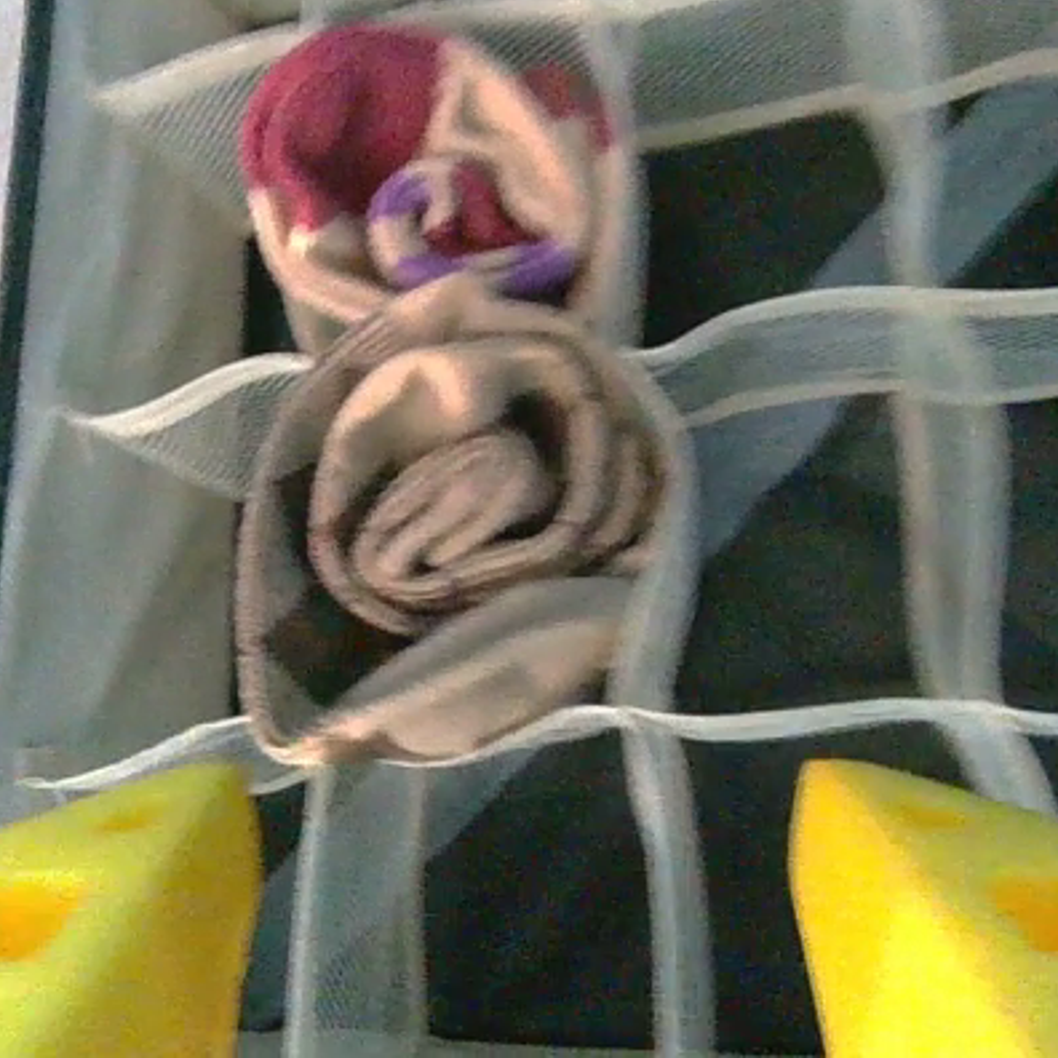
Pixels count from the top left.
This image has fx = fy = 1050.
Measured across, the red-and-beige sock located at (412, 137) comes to 7.1 cm.
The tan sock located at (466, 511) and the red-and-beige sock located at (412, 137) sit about 8.2 cm from each other.
